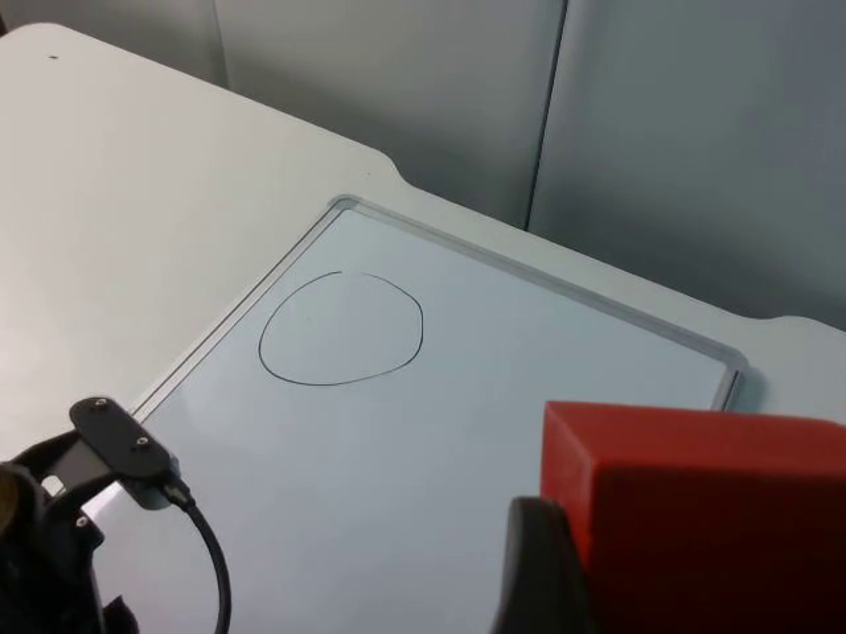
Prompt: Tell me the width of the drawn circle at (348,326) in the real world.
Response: 0.128 meters.

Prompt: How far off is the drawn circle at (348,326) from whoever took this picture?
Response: 0.658 meters.

